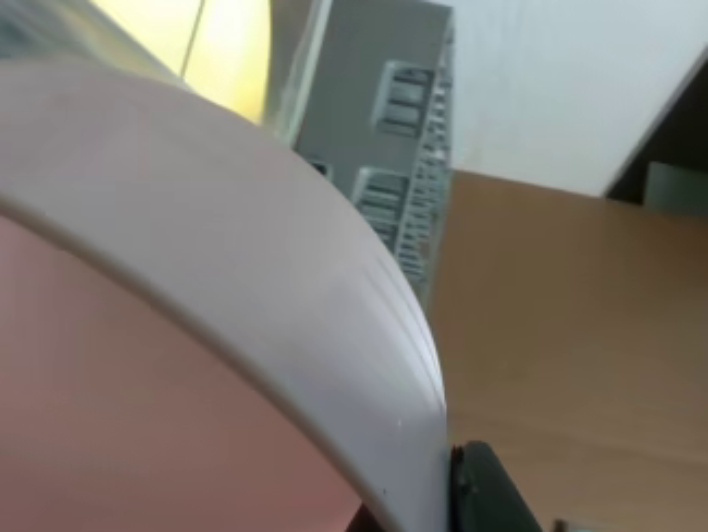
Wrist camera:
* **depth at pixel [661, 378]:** 114 centimeters
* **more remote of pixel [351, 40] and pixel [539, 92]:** Pixel [539, 92]
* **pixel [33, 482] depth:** 14 centimeters
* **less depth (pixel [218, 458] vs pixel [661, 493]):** Pixel [218, 458]
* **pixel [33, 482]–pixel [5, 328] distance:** 3 centimeters
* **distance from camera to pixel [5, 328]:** 13 centimeters
